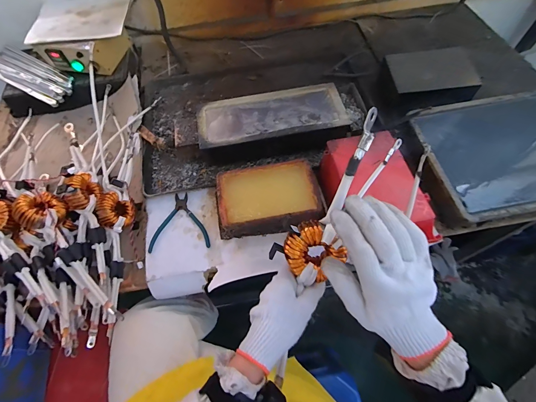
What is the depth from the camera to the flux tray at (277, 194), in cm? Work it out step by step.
Edge pixels: (216, 207), (321, 190)
Physical size across the view ≈ 22.4 cm
Size in the image = √((321 − 216)² + (207 − 190)²) = 106 px
Focal length ≈ 290 px
Depth = focal length × physical size ÷ size in the image = 290 × 22.4 ÷ 106 = 61.3 cm
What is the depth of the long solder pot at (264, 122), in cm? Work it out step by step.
Edge pixels: (198, 135), (347, 111)
Physical size across the view ≈ 36.7 cm
Size in the image = √((347 − 198)² + (135 − 111)²) = 151 px
Depth = focal length × physical size ÷ size in the image = 290 × 36.7 ÷ 151 = 70.5 cm
